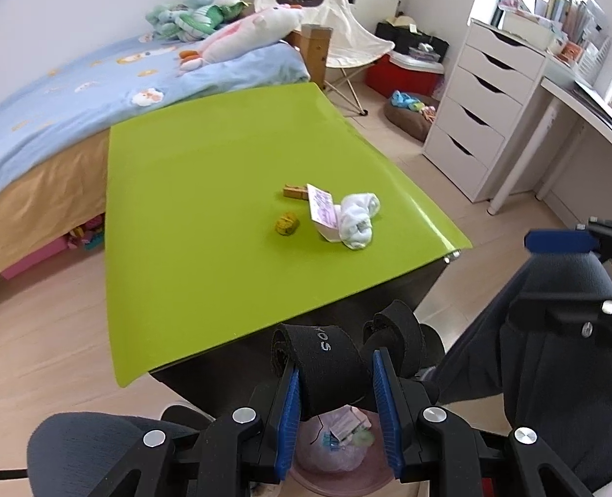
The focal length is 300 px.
Give me the range from the camera to the spot at pixel (562, 203). I need it in mm. Leave out the unit.
1098
I'd like the distance from the camera to the spot at pixel (176, 249). I need it in mm. Leave out the unit.
337
Which one is more distant from the lens: the spot at pixel (361, 33) or the spot at pixel (534, 409)?
spot at pixel (361, 33)
distance camera the spot at pixel (203, 360)
I need it in mm. Leave out the unit.
271
Estimate the distance from the camera to the spot at pixel (563, 434). I need it in mm. Leave out the unit.
150
I want to know how far the spot at pixel (533, 422) is from the camera. I need it in mm. Leave out the unit.
191
